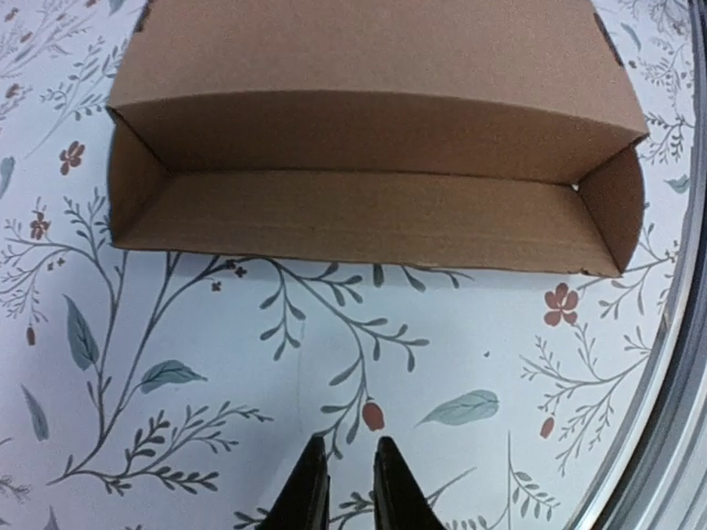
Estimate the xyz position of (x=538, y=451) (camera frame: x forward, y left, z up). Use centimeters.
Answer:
(12.2, -7.4, -7.5)

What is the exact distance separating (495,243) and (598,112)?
2.27 inches

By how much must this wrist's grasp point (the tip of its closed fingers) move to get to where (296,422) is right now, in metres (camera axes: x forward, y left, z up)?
(0.029, 0.019, -0.004)

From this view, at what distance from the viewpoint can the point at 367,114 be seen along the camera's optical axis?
0.103m

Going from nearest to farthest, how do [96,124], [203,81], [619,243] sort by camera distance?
[203,81] → [619,243] → [96,124]

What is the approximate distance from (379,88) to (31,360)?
0.173 metres

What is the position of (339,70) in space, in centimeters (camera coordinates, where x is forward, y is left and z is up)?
(9.5, 0.3, 5.2)

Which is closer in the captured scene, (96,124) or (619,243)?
(619,243)

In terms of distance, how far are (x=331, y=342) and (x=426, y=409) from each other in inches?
1.64

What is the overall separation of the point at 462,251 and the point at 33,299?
0.177 m

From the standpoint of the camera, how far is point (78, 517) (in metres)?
0.104

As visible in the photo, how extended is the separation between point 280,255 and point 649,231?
0.173m

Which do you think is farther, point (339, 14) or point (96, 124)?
point (96, 124)

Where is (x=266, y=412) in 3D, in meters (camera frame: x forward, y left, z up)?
(0.122, 0.029, -0.054)

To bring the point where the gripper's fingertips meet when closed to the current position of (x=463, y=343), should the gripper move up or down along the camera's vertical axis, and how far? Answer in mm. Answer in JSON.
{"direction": "up", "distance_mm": 22}

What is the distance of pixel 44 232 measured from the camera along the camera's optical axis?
0.432ft

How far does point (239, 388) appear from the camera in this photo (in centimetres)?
12.3

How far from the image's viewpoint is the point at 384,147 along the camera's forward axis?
0.121 metres

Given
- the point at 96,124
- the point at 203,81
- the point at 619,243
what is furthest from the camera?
the point at 96,124

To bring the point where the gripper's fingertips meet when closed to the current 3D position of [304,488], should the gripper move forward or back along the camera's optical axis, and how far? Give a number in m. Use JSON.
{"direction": "back", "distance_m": 0.025}

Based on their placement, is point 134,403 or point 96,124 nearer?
point 134,403

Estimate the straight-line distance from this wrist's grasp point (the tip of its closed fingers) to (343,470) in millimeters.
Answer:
34

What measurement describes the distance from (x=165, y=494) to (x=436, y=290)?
0.130 m

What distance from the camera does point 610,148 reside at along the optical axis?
111 mm

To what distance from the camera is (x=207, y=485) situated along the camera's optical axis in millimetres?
114

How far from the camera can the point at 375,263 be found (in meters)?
0.111

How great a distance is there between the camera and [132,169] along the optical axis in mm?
107
